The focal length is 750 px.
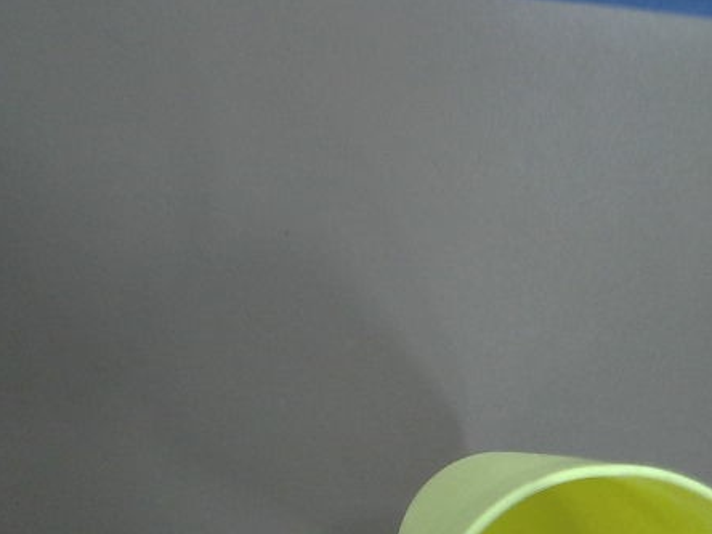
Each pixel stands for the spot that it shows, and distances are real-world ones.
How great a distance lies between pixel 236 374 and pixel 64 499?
0.07m

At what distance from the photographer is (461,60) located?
27.2cm

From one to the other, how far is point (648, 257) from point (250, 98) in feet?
0.51

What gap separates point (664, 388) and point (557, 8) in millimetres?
145

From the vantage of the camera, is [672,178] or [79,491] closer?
[79,491]

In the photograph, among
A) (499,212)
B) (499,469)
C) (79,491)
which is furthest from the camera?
(499,212)

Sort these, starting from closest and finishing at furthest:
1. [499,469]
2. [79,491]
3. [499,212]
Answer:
[499,469], [79,491], [499,212]

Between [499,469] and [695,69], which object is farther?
[695,69]

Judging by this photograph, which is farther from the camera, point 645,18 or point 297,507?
point 645,18

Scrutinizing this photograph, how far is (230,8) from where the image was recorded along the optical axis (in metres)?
0.26

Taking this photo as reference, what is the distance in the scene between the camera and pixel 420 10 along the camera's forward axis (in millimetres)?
272

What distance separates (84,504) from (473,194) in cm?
16.7

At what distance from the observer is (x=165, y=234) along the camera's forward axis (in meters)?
0.25

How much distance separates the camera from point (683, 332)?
10.70 inches

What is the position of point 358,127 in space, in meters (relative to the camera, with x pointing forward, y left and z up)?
(0.265, -0.001, 0.050)

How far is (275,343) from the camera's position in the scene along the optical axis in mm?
254

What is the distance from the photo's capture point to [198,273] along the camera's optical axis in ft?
0.83

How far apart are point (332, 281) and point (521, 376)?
0.07 meters

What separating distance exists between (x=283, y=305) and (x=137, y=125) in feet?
0.26

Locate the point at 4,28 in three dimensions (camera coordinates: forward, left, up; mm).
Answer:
(254, 122, 83)

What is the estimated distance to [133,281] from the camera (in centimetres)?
25.1

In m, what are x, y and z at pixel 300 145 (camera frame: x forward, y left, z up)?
(0.262, 0.020, 0.043)

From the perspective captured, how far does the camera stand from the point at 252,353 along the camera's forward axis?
0.830ft
